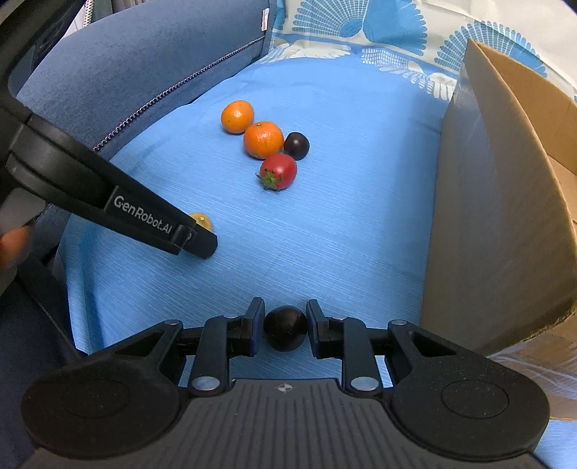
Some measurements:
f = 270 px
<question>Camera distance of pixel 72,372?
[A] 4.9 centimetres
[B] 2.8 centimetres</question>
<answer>A</answer>
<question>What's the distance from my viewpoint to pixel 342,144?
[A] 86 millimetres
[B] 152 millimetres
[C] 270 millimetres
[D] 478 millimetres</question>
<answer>C</answer>
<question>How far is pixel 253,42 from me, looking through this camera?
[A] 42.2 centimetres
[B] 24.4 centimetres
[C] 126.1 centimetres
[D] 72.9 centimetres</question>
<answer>A</answer>
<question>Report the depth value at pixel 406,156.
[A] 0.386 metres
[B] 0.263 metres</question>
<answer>B</answer>
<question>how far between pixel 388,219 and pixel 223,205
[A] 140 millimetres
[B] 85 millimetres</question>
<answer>A</answer>
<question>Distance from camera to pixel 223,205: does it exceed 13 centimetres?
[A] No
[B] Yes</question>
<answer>B</answer>
